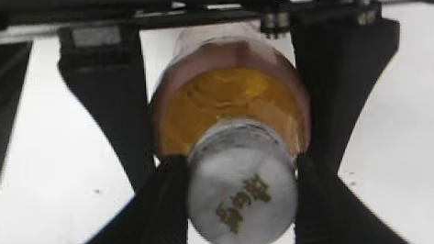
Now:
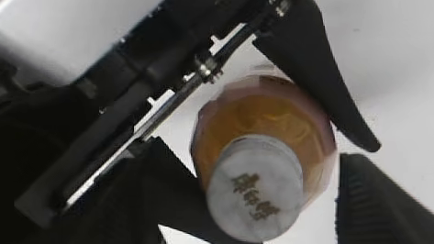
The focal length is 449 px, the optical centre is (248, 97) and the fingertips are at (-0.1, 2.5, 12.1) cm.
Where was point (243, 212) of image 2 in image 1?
[223, 215]
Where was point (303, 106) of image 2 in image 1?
[304, 112]
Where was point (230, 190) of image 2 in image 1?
[227, 189]
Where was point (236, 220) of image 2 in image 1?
[212, 220]
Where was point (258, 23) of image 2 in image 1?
[339, 15]
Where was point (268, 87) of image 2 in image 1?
[286, 74]
